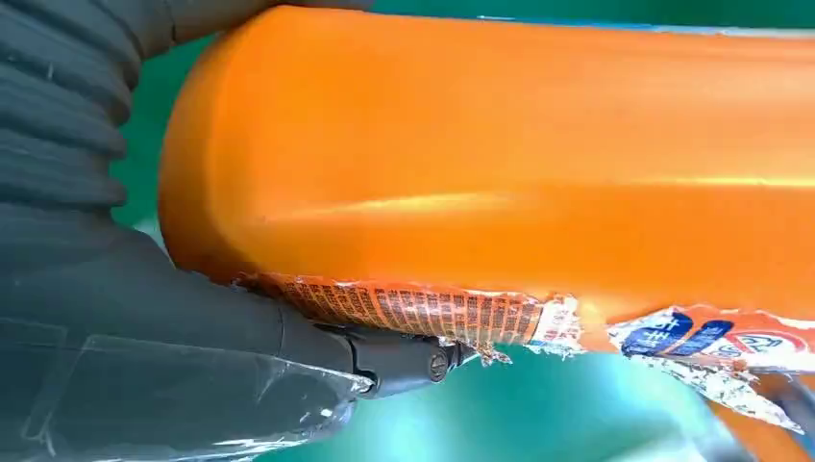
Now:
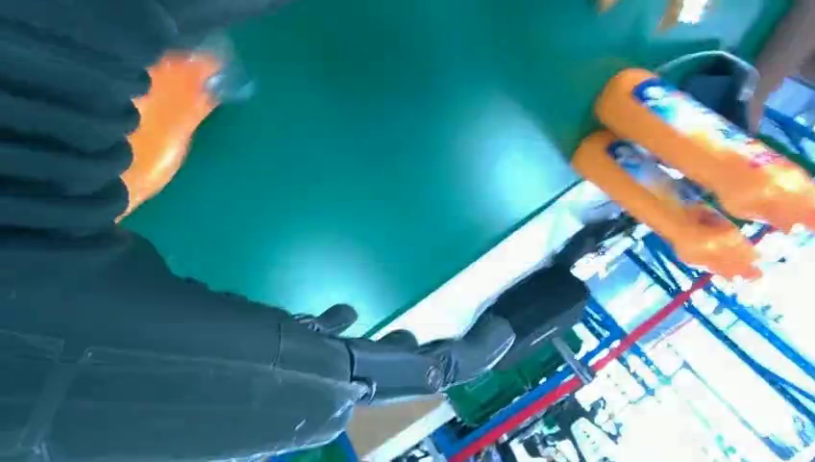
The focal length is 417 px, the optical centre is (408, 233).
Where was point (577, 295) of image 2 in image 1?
out of view
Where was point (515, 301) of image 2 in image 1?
out of view
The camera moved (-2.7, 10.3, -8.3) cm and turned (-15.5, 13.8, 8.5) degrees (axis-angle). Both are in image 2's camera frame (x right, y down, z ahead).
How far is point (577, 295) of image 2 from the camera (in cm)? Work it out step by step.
In image 1: out of view, so can't triangulate
Depth by eye ≈ 89.5 cm
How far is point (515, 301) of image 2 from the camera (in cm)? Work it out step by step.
In image 1: out of view, so can't triangulate
Depth by eye ≈ 89.9 cm
